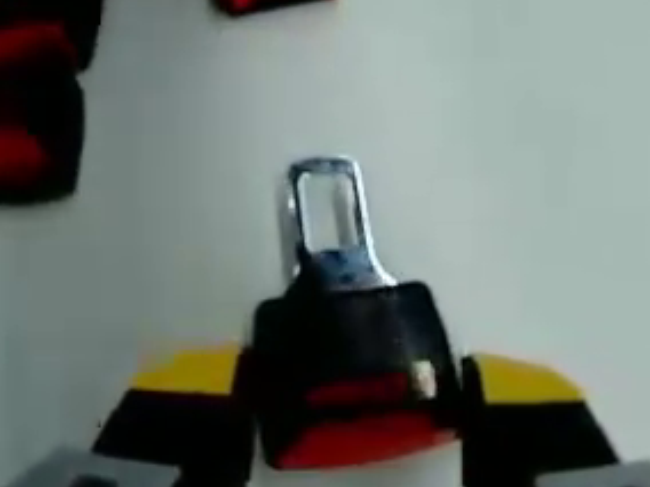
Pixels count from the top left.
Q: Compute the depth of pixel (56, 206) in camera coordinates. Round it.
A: 6 inches
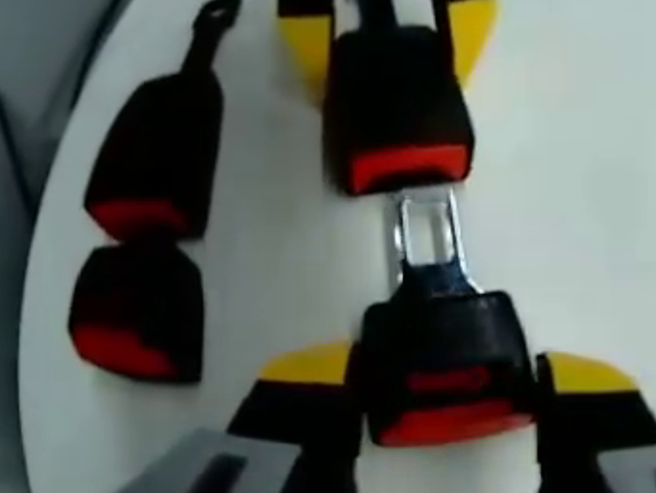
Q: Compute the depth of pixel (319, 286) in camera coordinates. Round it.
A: 6 inches
